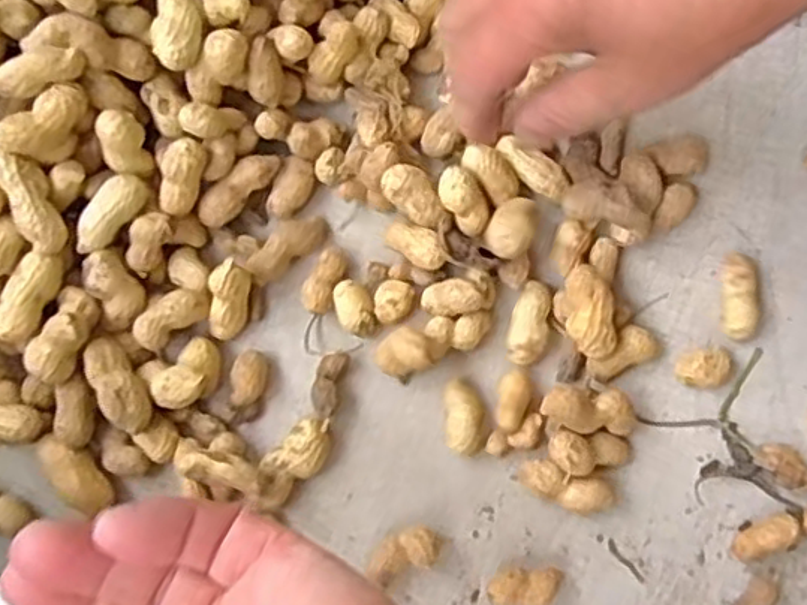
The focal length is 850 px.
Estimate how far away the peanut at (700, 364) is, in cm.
34.6
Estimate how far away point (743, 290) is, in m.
0.344
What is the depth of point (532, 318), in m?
0.344
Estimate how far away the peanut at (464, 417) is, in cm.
34.1
